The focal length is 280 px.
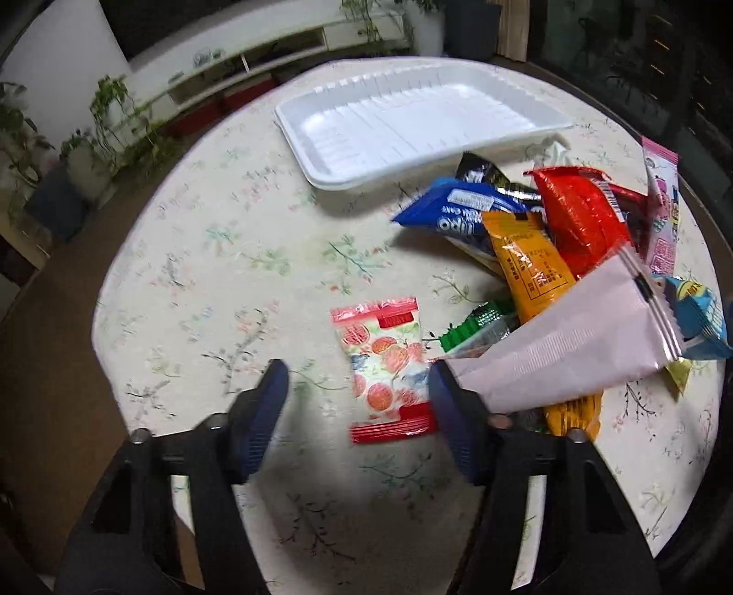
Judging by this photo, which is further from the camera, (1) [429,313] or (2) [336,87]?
(2) [336,87]

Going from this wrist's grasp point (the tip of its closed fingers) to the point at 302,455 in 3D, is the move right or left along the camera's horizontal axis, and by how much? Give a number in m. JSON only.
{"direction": "left", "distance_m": 0.026}

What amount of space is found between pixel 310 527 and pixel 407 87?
40.6cm

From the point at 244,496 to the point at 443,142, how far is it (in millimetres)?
295

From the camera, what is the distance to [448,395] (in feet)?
0.300

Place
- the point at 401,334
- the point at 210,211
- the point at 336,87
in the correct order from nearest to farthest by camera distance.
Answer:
the point at 401,334
the point at 210,211
the point at 336,87

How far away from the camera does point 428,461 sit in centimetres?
11.1

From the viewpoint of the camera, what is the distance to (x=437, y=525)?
94mm

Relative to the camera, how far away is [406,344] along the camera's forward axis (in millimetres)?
140

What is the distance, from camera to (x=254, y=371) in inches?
5.68

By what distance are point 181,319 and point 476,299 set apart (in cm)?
18.8

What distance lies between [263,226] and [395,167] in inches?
4.00

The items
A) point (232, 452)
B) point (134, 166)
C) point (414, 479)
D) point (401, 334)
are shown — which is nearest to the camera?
point (232, 452)

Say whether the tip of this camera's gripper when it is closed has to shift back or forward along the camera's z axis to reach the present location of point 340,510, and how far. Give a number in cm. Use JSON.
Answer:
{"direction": "back", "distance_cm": 2.6}

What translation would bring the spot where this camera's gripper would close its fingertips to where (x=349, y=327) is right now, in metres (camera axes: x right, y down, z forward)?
(-0.004, -0.018, 0.018)

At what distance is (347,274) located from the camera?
0.165 meters

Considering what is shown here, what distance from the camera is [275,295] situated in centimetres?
16.5

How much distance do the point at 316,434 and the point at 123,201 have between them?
1.849m

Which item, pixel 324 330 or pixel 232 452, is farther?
pixel 324 330

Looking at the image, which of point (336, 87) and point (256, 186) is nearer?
point (256, 186)

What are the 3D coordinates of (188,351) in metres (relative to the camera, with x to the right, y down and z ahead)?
(-0.108, 0.037, 0.156)

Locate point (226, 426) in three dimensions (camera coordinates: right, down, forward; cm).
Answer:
(-4.1, 4.2, 7.6)

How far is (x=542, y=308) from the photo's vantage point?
98mm

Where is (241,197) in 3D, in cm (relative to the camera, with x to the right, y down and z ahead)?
(-9.8, -8.2, 21.7)

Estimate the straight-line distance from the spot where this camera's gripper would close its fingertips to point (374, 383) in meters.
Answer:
0.012

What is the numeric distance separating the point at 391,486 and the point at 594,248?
141 mm

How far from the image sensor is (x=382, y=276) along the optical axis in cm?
16.1
